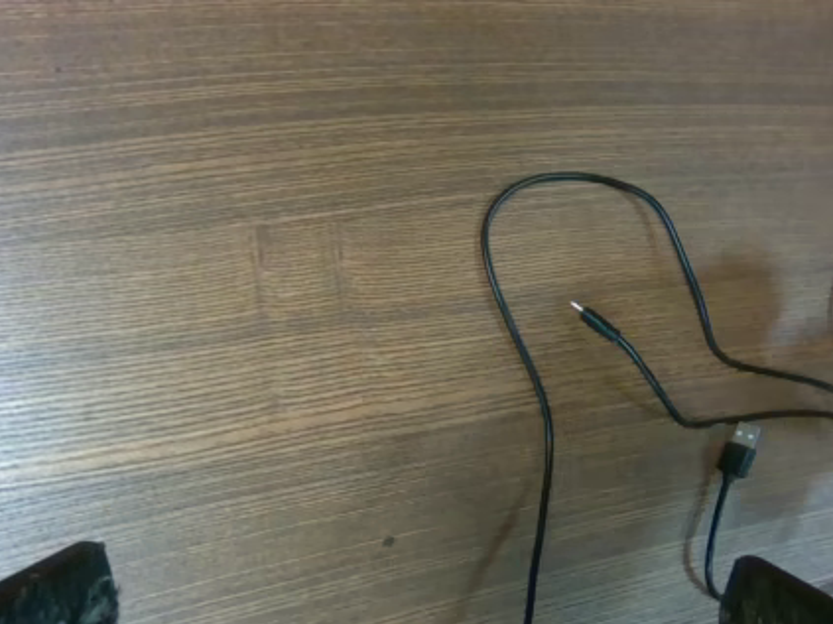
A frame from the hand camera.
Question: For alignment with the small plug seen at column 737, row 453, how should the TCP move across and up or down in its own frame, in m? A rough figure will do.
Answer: right by 0.17 meters, down by 0.12 meters

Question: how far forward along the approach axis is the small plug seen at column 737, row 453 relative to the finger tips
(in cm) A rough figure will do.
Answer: 21 centimeters

